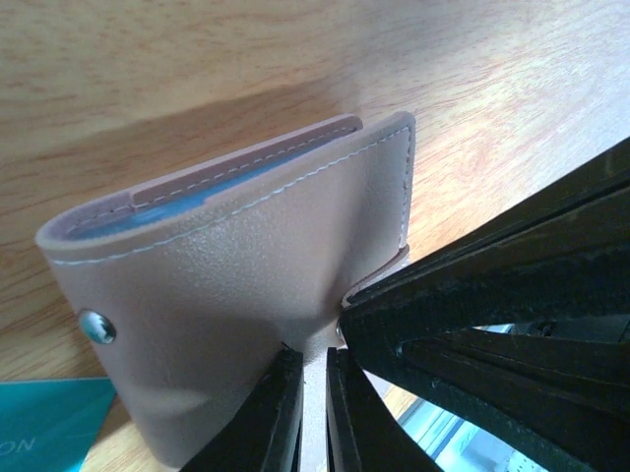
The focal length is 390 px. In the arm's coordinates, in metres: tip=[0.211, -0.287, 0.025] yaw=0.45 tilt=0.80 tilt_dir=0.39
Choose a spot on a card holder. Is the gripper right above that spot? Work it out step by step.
Card holder: at (223, 260)
Where the gripper would land: (305, 362)
Gap right in the picture ≈ -0.018 m
Gap up in the picture ≈ 0.039 m
Picture right, in the arm's axes = (cos(yaw), sin(yaw)) = (cos(0.45), sin(0.45)) = (0.900, 0.435)
Picture up, in the arm's axes = (-sin(yaw), cos(yaw)) = (-0.435, 0.900)
Move = gap right × picture right + gap up × picture up = -0.018 × (0.900, 0.435) + 0.039 × (-0.435, 0.900) = (-0.033, 0.027) m
Target = tip + move = (0.211, -0.287) + (-0.033, 0.027) = (0.178, -0.260) m
Length of the move = √((-0.033)² + 0.027²) = 0.043 m
Lined up (within 0.02 m)? 0.043 ≥ 0.02, so no
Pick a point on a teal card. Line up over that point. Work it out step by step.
Teal card: at (51, 418)
Where the gripper would land: (305, 362)
Gap right in the picture ≈ -0.050 m
Gap up in the picture ≈ 0.012 m (measured parallel to the ground, though from here the point appears below the landing spot)
Picture right, in the arm's axes = (cos(yaw), sin(yaw)) = (cos(0.45), sin(0.45)) = (0.900, 0.435)
Picture up, in the arm's axes = (-sin(yaw), cos(yaw)) = (-0.435, 0.900)
Move = gap right × picture right + gap up × picture up = -0.050 × (0.900, 0.435) + 0.012 × (-0.435, 0.900) = (-0.050, -0.011) m
Target = tip + move = (0.211, -0.287) + (-0.050, -0.011) = (0.161, -0.298) m
Length of the move = √((-0.050)² + (-0.011)²) = 0.051 m
Lined up to begin with (within 0.02 m)? 0.051 ≥ 0.02, so no
